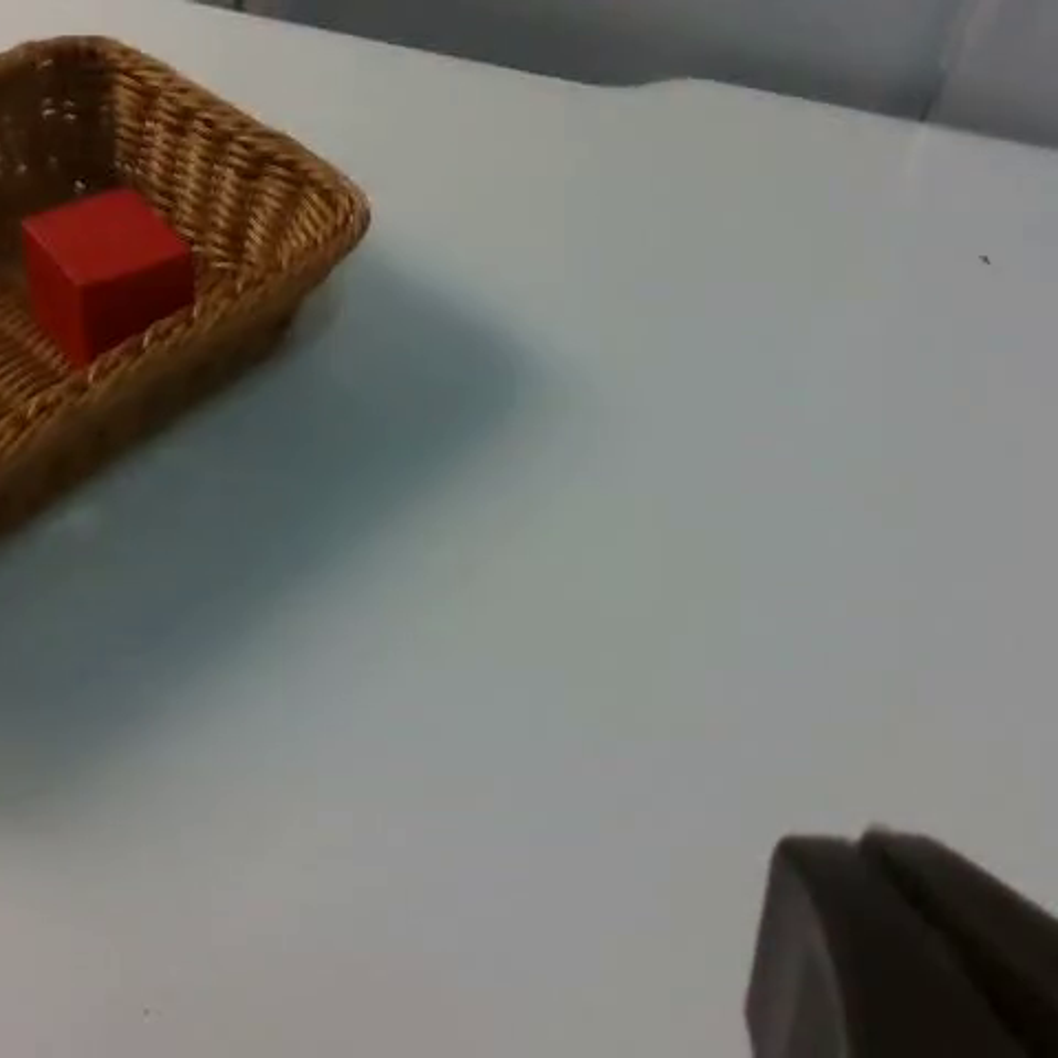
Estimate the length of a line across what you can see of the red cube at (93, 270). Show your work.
Physical size ≈ 6.7 cm
Edges: (33, 306), (170, 225)
Size in the image = √((170 - 33)² + (306 - 225)²) = 159 px
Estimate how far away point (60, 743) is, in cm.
43.5
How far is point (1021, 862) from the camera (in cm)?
42.0
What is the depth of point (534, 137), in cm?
69.7
